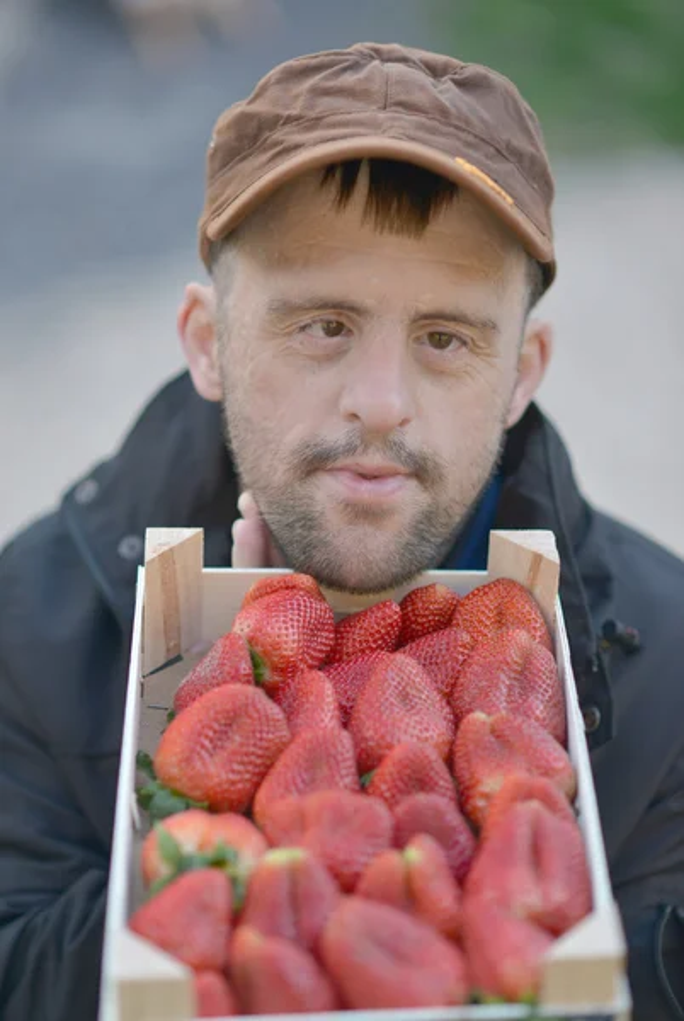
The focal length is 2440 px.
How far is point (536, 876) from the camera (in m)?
0.97
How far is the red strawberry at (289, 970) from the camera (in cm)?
93.7
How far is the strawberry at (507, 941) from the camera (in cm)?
94.2
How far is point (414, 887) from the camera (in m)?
0.97
